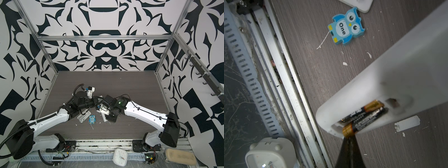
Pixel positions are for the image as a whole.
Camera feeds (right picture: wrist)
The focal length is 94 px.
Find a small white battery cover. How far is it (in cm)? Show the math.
Pixel: (406, 122)
Opposite edges: (395, 128), (419, 119)
Size in pixels = sqrt((419 - 395)^2 + (128 - 119)^2) = 26 px
True size ≈ 6.5 cm
Distance from the camera = focal length * true size / size in pixels = 94 * 6.5 / 26 = 23.5 cm
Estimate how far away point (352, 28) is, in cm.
19.6
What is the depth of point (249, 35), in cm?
21.6
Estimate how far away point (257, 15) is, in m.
0.214
